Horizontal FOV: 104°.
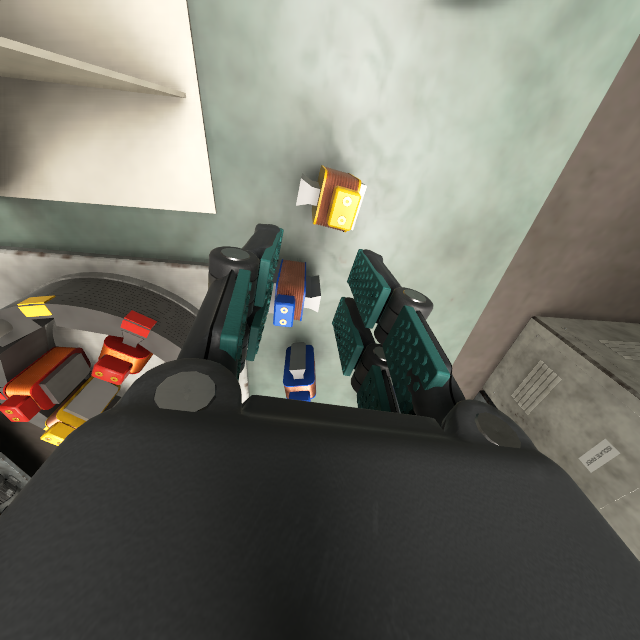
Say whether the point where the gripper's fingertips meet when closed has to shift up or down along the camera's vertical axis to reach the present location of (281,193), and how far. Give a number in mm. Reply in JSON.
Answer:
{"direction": "up", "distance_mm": 106}

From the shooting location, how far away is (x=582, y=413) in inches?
43.56

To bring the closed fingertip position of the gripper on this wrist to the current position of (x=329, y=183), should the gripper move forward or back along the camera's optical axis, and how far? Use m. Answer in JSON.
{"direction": "forward", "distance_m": 0.041}

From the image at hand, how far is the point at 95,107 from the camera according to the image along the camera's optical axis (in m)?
0.192

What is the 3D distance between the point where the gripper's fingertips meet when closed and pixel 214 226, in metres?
0.176

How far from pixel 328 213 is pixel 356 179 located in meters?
0.032

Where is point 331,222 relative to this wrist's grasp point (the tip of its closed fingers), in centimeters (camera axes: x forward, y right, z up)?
(3.9, 1.2, 5.3)

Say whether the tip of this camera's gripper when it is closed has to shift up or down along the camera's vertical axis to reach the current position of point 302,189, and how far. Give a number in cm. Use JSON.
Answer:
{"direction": "up", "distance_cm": 8.1}

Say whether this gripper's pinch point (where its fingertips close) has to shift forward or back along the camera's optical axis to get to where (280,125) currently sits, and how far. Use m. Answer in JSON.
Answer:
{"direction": "forward", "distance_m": 0.077}

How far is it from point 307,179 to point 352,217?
62mm

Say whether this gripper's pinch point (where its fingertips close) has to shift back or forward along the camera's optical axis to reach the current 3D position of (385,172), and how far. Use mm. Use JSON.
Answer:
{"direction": "forward", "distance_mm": 99}

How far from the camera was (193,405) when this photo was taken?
0.035 m

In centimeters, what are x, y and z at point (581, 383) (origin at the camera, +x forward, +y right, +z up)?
(111.8, 117.2, -28.5)

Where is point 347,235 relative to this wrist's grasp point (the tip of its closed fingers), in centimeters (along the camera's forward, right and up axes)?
(13.0, 3.3, 7.5)

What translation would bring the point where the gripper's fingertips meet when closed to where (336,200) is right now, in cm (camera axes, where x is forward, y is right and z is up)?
(3.2, 1.5, 6.5)

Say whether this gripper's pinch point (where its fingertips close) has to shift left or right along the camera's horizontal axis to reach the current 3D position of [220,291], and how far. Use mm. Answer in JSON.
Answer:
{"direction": "left", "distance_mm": 23}

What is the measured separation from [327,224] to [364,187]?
37 millimetres

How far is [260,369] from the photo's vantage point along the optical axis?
1.192 feet

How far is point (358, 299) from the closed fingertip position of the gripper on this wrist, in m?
0.025

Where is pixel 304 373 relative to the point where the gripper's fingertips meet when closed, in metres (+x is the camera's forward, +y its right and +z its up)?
(0.169, -0.014, -0.076)
